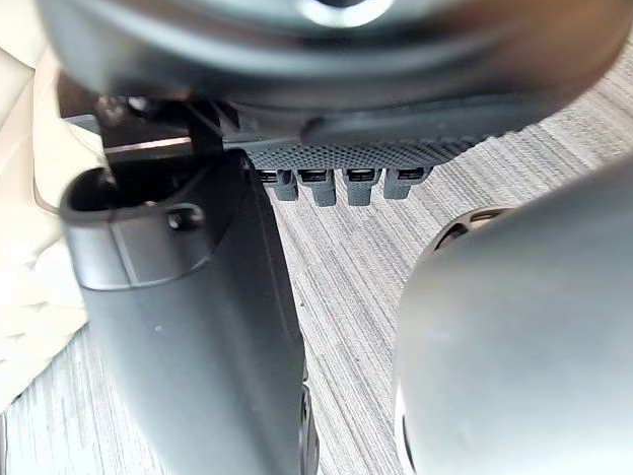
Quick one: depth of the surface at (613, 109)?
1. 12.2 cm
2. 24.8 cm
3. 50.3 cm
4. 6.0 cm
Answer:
3
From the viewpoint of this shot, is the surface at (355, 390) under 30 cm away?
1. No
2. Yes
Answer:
1
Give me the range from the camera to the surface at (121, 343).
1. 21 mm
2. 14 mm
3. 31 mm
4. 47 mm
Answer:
4
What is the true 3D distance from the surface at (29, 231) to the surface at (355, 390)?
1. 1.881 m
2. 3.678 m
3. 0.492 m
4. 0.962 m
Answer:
4
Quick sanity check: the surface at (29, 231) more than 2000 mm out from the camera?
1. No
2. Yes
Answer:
1
